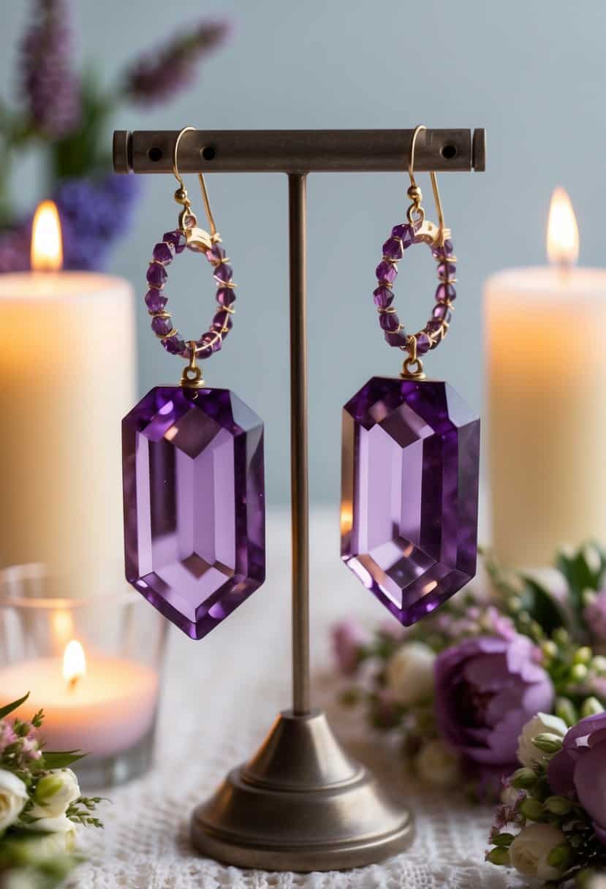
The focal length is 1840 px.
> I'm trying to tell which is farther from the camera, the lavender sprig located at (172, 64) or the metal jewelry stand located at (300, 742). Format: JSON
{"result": "lavender sprig"}
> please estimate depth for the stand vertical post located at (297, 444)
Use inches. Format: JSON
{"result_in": 14.7}
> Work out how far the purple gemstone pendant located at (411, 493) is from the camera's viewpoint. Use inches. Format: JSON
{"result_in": 14.1}
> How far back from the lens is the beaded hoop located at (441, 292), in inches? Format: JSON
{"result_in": 14.3}
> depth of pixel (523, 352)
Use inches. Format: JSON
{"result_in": 18.9}
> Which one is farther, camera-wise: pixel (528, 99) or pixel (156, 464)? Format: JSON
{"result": "pixel (528, 99)"}
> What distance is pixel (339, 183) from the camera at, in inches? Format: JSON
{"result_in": 26.5}
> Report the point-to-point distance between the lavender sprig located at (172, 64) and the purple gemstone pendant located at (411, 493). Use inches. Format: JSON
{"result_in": 10.5}
